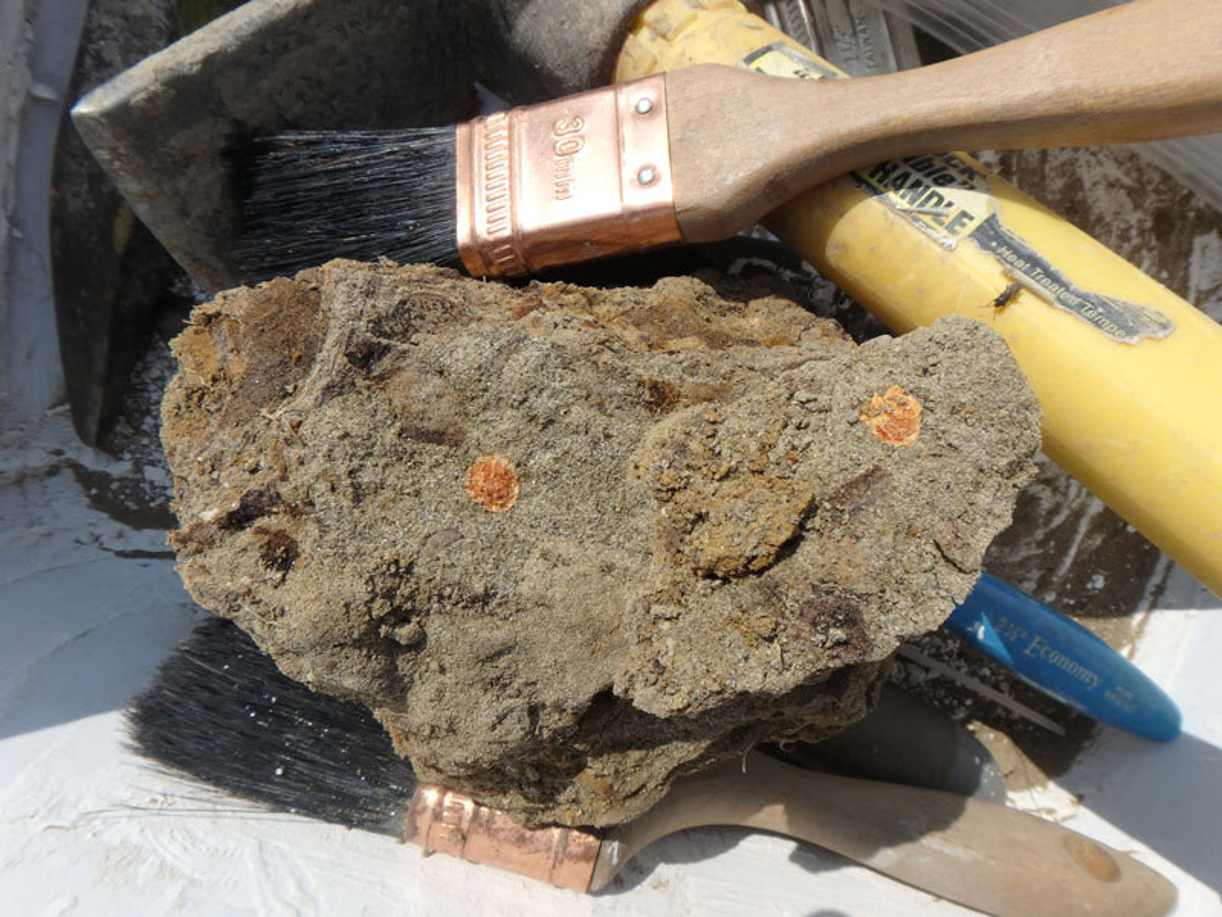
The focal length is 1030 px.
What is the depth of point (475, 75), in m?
0.259
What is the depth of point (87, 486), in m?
0.271
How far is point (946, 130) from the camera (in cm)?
19.1
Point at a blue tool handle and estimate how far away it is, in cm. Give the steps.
Pixel: (1062, 659)
Edge pixels: (964, 601), (1178, 729)
Span in the image = √((1178 − 964)² + (729 − 601)²) = 249 px
Physical span ≈ 6.1 cm
Depth = focal length × physical span / span in the image = 1030 × 6.1 / 249 = 25.2 cm
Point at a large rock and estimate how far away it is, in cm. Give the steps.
Pixel: (584, 512)
Edge pixels: (181, 494), (993, 531)
Span in the image = √((993 − 181)² + (531 − 494)²) = 813 px
Physical span ≈ 13.1 cm
Depth = focal length × physical span / span in the image = 1030 × 13.1 / 813 = 16.6 cm
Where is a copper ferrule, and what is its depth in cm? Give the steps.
Pixel: (565, 181)
Edge pixels: (459, 223), (669, 141)
Span in the image = √((669 − 459)² + (223 − 141)²) = 225 px
Physical span ≈ 4.3 cm
Depth = focal length × physical span / span in the image = 1030 × 4.3 / 225 = 19.7 cm
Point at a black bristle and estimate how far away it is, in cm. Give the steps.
Pixel: (268, 735)
Edge pixels: (155, 680), (408, 800)
Span in the image = √((408 − 155)² + (800 − 680)²) = 280 px
Physical span ≈ 6.3 cm
Depth = focal length × physical span / span in the image = 1030 × 6.3 / 280 = 23.2 cm
